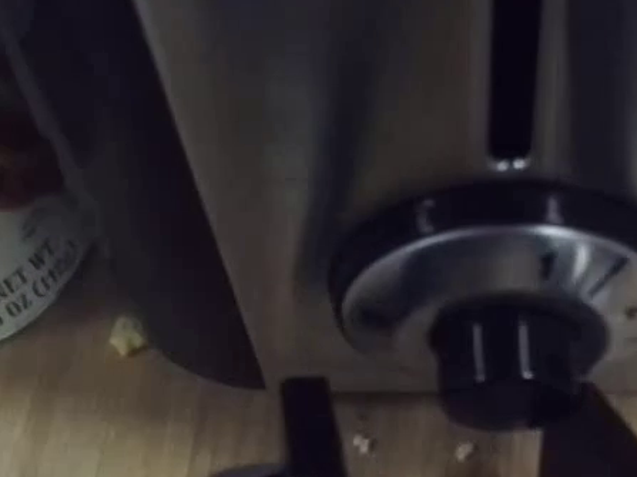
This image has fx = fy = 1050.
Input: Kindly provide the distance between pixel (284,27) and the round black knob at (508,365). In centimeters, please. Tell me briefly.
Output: Approximately 5.6 cm.
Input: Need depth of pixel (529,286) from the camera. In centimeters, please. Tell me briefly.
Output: I'd say 14.2 cm.
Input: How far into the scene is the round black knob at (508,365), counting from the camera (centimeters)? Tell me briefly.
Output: Looks like 14.3 cm.
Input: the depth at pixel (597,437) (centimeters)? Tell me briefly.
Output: Approximately 15.0 cm.
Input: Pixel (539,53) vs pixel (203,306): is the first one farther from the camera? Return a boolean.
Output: False
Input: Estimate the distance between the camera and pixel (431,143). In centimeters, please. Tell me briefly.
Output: 13.1 cm.
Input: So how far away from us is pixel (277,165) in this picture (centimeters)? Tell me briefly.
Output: About 13.6 cm from the camera.
